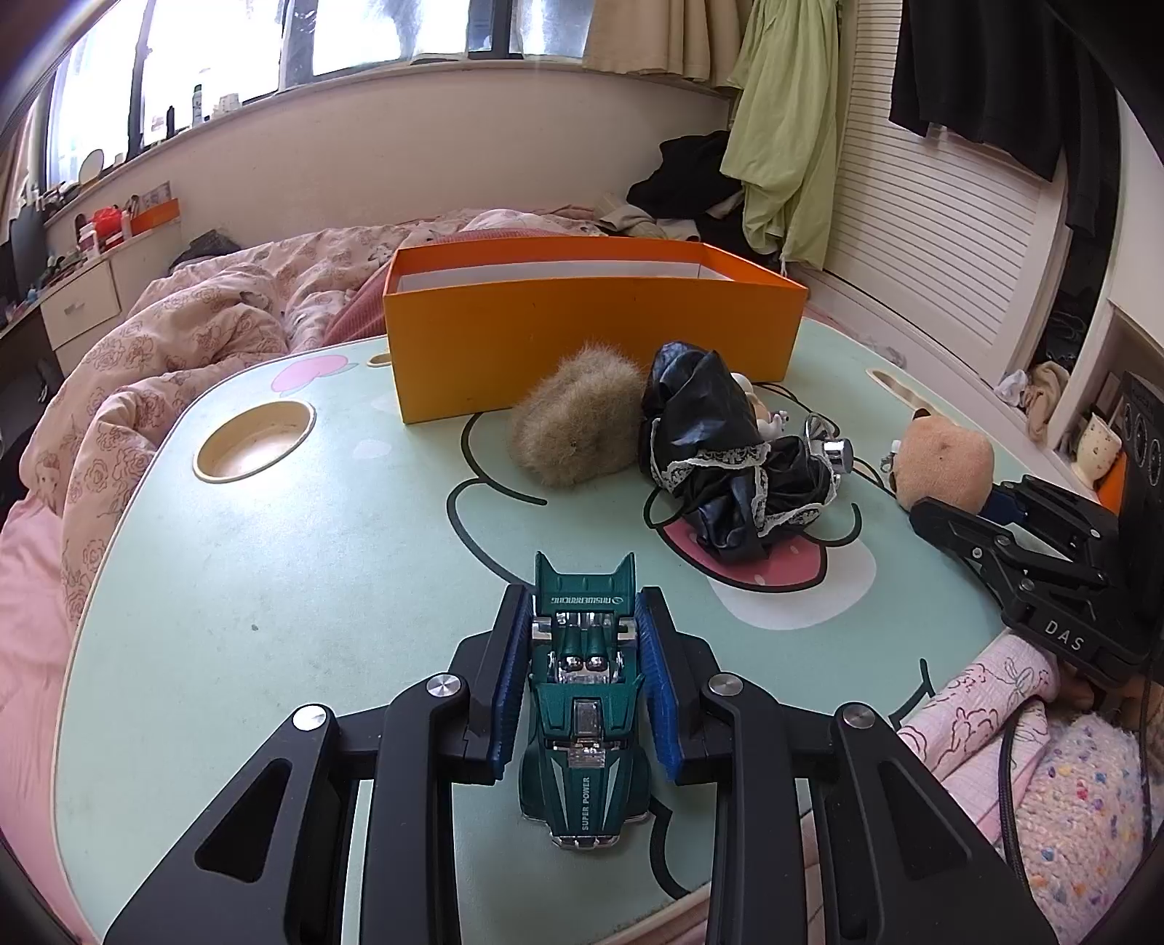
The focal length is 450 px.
The green toy car is the target; the vertical direction the furry beige ball needs to travel in the image is down.
the furry beige ball is the destination; in depth from the camera, the green toy car goes farther
